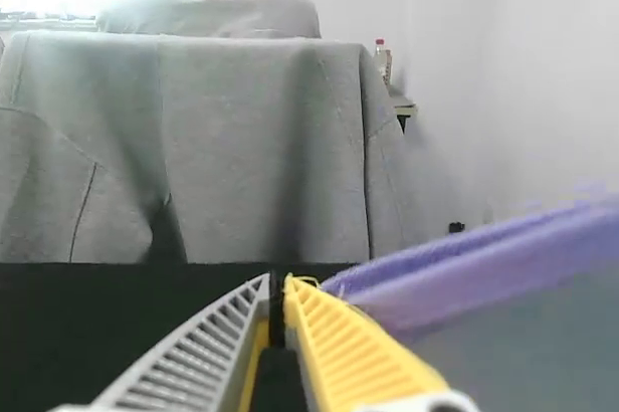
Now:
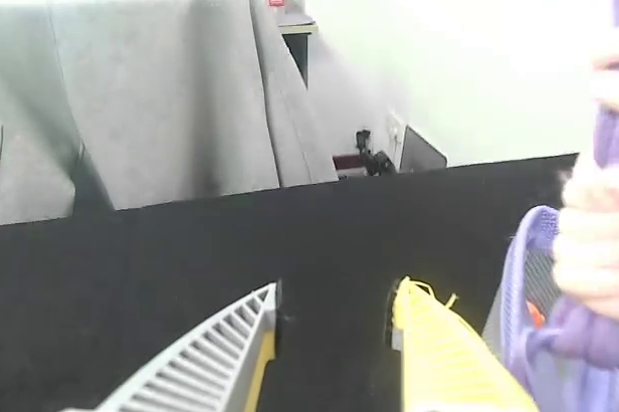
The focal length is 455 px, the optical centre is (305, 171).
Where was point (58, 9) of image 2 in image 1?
[169, 53]
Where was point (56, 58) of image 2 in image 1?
[159, 101]
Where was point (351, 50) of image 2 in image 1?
[450, 137]
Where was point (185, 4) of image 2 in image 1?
[293, 55]
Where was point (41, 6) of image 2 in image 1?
[154, 49]
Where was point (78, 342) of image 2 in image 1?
out of view
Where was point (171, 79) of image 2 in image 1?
[267, 132]
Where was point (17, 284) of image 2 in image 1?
[62, 332]
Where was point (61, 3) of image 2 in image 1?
[173, 47]
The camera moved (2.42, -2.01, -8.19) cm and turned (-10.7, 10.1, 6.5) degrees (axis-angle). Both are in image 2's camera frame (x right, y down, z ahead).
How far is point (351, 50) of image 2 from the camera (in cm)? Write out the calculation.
In image 1: (450, 137)
Lens distortion: small
With the camera's turn undone = (450, 137) rotated by (10.7, -10.1, -6.5) degrees = (359, 40)
Shift in y = 40 - 50 = -10 px
Pixels from centre = 40 - 171 = -131 px
Depth = (focal length * move down - pixels from centre * move ahead) / shift = (455 * (-2.01) - (-131) * (-8.19)) / (-10) = (-914.55 - 1072.89) / (-10) = -1987.44 / (-10) = 198.7 cm
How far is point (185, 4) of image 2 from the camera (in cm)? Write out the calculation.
In image 1: (293, 55)
Lens distortion: small
With the camera's turn undone = (293, 55) rotated by (10.7, -10.1, -6.5) degrees = (188, -38)
Shift in y = -38 - 4 = -42 px
Pixels from centre = -38 - 171 = -209 px
Depth = (focal length * move down - pixels from centre * move ahead) / shift = (455 * (-2.01) - (-209) * (-8.19)) / (-42) = (-914.55 - 1711.71) / (-42) = -2626.26 / (-42) = 62.5 cm
